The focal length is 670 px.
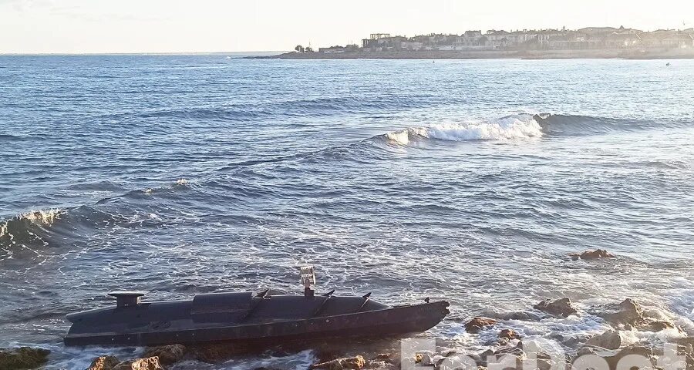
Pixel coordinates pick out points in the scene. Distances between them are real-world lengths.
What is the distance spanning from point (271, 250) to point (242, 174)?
10493 millimetres

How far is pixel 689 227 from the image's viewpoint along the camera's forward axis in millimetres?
19641

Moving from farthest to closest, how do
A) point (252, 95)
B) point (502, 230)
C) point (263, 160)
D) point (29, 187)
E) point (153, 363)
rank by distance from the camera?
point (252, 95) > point (263, 160) > point (29, 187) > point (502, 230) > point (153, 363)

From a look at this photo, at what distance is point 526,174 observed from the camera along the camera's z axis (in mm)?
28281

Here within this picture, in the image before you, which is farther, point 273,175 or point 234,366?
point 273,175

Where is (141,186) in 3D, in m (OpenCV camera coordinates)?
(-7.79, 0.07, 25.45)

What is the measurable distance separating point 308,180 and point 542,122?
25117 mm

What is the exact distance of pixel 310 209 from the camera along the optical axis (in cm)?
2238

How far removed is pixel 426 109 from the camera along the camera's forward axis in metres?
57.1

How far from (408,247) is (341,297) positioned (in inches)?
251

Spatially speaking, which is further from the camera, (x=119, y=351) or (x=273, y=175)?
(x=273, y=175)

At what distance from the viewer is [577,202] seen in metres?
22.9

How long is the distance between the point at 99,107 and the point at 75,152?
24366 millimetres

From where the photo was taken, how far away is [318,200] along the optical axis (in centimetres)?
2355

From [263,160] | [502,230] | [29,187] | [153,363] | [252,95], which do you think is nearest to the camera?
[153,363]

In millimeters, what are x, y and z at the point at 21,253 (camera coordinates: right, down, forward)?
(-8661, 1814, 17859)

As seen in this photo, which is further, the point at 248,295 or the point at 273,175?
the point at 273,175

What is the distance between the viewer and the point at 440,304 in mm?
11484

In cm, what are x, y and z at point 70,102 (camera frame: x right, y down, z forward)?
(-2533, -760, 6156)

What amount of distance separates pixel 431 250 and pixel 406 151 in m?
18.1

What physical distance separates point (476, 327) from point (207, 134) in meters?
31.5

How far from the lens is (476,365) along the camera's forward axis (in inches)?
413

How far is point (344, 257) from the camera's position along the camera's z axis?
17.1 m
